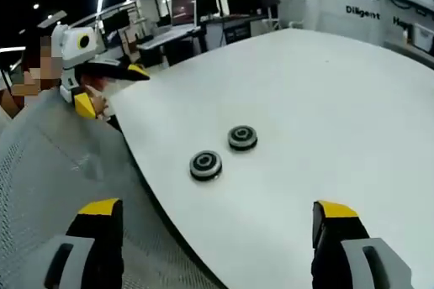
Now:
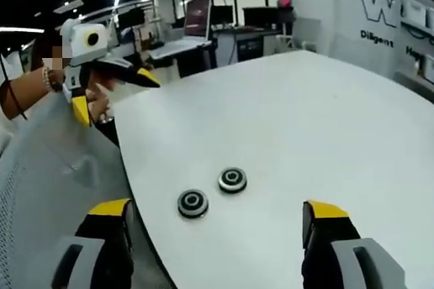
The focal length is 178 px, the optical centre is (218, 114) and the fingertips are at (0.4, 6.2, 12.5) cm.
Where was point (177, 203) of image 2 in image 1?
[190, 166]
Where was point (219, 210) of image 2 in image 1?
[232, 169]
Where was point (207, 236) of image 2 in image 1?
[222, 198]
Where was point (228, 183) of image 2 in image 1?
[238, 140]
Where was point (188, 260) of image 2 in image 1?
[208, 226]
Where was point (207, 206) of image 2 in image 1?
[220, 166]
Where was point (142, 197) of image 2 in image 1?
[150, 171]
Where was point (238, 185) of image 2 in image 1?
[248, 141]
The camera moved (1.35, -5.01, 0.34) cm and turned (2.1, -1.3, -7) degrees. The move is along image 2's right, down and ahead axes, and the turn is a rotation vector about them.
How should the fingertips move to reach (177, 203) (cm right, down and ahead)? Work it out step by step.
In image 1: (190, 166)
Lens distortion: too large to triangulate
Depth ≈ 22.3 cm
Right of the camera ≈ -5.7 cm
Down from the camera ≈ 12.5 cm
Offset = (right, down, depth) − fingertips = (-5.7, 12.5, 22.3) − (0.4, 6.2, 12.5) = (-6.1, 6.3, 9.8) cm
Between the fingers? no
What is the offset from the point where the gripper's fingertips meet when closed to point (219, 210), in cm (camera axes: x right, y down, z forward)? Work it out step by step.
In image 1: (232, 169)
Lens distortion: too large to triangulate
Depth ≈ 22.4 cm
Right of the camera ≈ 0.1 cm
Down from the camera ≈ 13.4 cm
Offset = (right, down, depth) − fingertips = (0.1, 13.4, 22.4) − (0.4, 6.2, 12.5) = (-0.3, 7.2, 9.9) cm
Between the fingers? no
